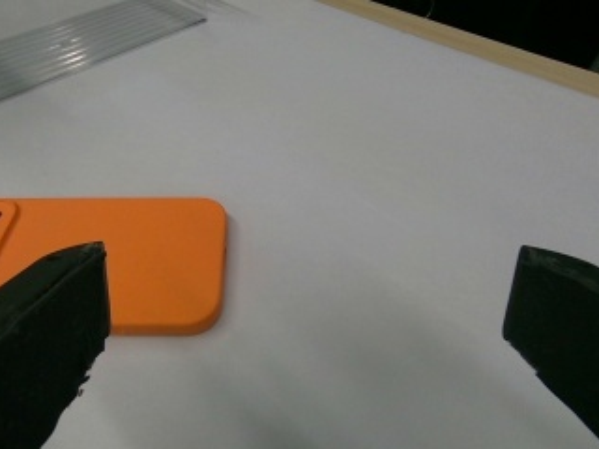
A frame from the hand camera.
[request] what is distance of the point at (480, 393) to the camera
(in millimetres)
[reply] about 168 mm
[request] Give me the depth of the point at (88, 180). (in millimetres)
[reply] about 234 mm
[request] Looking at this photo, what's the depth of the point at (410, 217)? (in millimetres)
[reply] about 231 mm
[request] is the point at (306, 371) more distant from the lens than the point at (592, 188)
[reply] no
[request] Taking 200 mm as the threshold, is the point at (191, 397) beyond it from the camera?
[reply] no
